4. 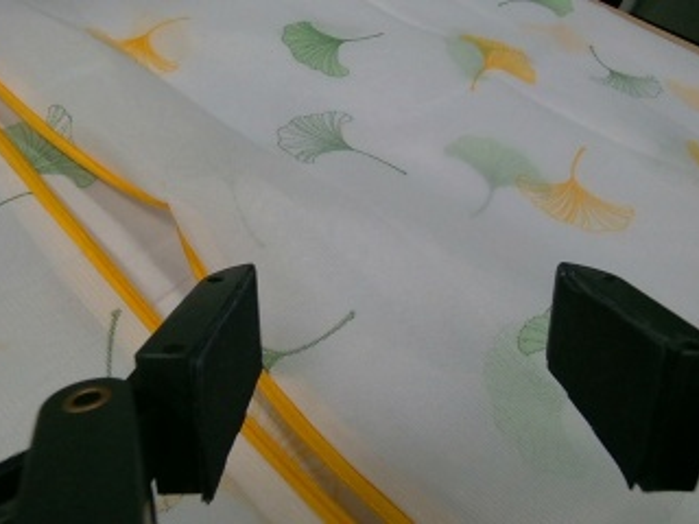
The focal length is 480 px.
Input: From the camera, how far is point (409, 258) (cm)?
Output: 20.2
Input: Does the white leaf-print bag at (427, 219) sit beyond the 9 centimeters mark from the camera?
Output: Yes.
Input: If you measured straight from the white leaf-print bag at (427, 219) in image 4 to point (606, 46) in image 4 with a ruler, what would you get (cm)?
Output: 24.8
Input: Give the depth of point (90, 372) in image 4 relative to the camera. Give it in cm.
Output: 15.6
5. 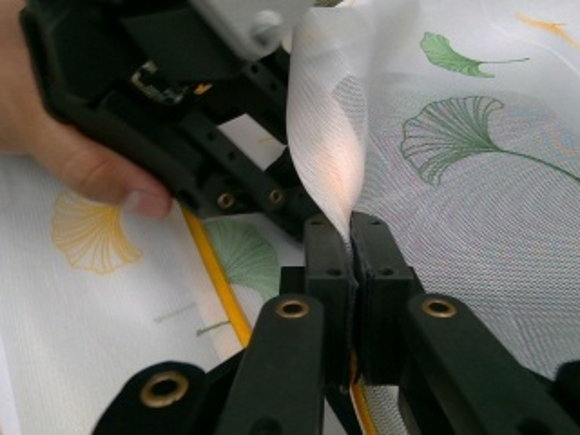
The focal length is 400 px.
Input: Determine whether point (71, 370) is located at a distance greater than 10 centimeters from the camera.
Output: Yes.
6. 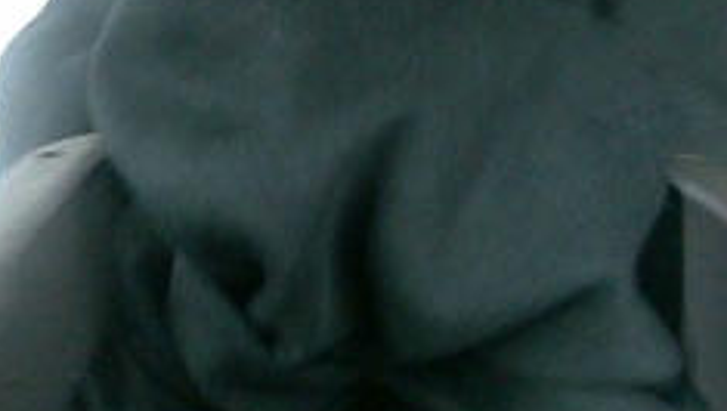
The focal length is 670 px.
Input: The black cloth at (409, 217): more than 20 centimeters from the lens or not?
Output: No.
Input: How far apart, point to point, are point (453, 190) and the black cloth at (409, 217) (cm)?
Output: 0.7
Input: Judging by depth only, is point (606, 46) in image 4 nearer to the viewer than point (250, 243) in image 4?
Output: No.
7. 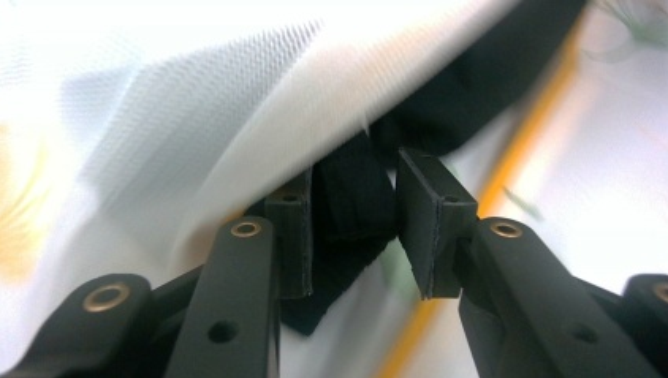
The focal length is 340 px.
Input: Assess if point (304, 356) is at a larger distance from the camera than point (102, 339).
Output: Yes.
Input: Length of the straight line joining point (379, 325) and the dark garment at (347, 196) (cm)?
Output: 4.7
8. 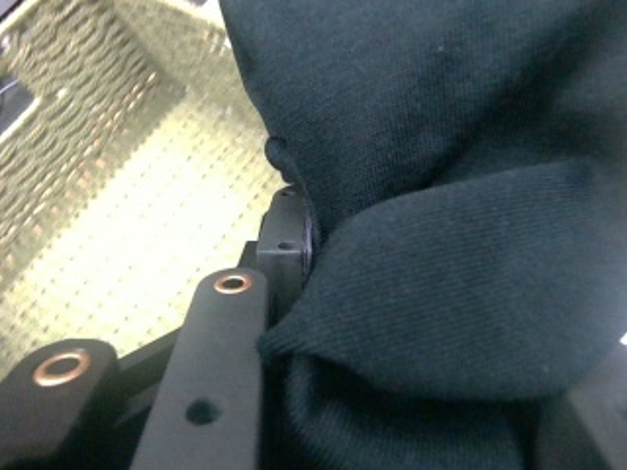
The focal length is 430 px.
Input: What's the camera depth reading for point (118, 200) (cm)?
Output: 36.1
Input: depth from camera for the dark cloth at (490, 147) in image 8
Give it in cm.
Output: 7.6
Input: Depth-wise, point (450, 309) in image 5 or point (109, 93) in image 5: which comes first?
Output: point (450, 309) in image 5
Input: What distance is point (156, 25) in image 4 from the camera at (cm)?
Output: 27.8
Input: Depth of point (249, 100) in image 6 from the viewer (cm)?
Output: 9.3
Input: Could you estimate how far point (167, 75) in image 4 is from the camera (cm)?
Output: 25.0
